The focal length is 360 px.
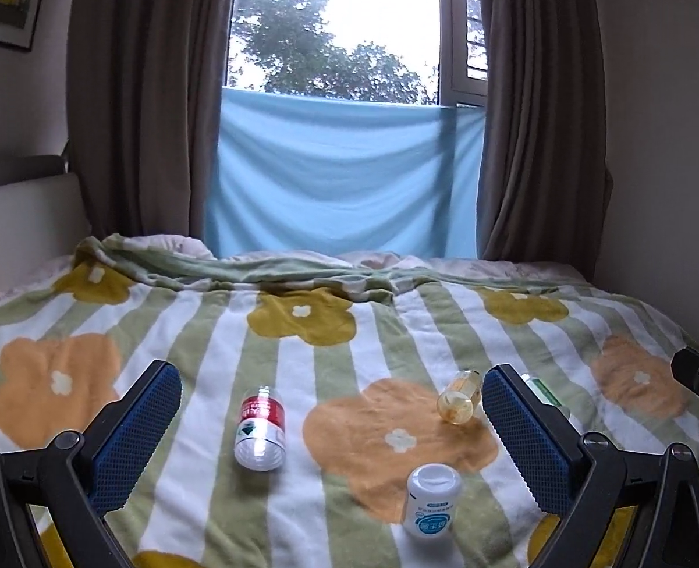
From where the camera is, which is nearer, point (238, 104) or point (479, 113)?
point (238, 104)

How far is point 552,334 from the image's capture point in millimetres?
729

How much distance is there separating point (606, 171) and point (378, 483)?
1.463 meters

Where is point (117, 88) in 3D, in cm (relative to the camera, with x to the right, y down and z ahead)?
(-81.2, -67.7, 92.4)

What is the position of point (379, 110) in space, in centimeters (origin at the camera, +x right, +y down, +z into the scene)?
(11.9, -66.1, 126.1)

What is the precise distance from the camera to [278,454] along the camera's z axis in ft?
1.352

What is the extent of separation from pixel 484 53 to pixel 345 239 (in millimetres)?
1013

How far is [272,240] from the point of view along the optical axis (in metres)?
1.371

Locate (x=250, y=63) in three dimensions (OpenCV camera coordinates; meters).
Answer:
(-0.377, -0.849, 1.162)

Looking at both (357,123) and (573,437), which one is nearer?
(573,437)

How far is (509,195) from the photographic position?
121.9cm

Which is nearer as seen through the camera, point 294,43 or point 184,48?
point 184,48

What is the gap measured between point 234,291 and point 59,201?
71.3 cm

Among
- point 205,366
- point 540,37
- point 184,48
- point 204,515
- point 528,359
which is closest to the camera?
point 204,515

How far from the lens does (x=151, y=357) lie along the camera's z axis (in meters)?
0.590

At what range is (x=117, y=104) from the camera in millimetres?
949

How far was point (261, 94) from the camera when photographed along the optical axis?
1.177m

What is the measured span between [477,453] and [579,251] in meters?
1.256

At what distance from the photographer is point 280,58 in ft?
3.846

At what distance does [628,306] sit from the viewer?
77.1cm

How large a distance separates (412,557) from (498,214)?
4.030 feet

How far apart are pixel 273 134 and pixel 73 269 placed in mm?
850

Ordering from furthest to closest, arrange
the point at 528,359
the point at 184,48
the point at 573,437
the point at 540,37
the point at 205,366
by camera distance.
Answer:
1. the point at 540,37
2. the point at 184,48
3. the point at 528,359
4. the point at 205,366
5. the point at 573,437
